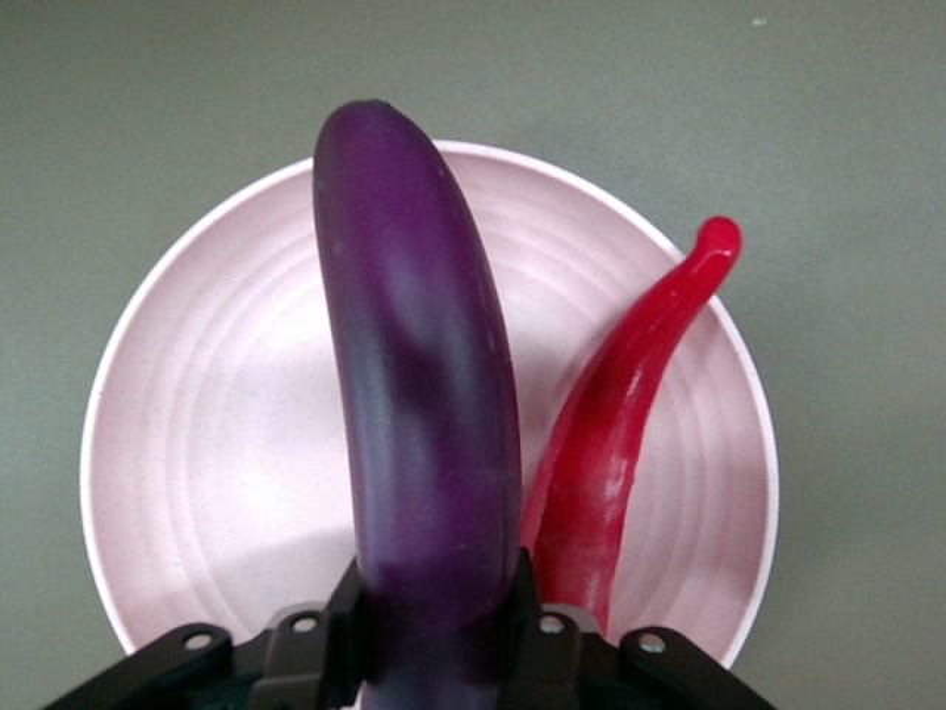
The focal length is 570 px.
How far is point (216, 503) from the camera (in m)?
0.18
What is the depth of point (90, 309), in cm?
19.2
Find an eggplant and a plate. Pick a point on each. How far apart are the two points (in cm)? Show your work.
Eggplant: pixel (416, 317), depth ≈ 10.9 cm
Plate: pixel (218, 503), depth ≈ 18.4 cm
Gap across the image ≈ 9.0 cm
Depth gap = 18.4 - 10.9 = 7.5 cm
Total distance = sqrt(gap across the image^2 + depth gap^2) = sqrt(9.0^2 + 7.5^2) = 11.7 cm
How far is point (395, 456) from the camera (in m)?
0.11
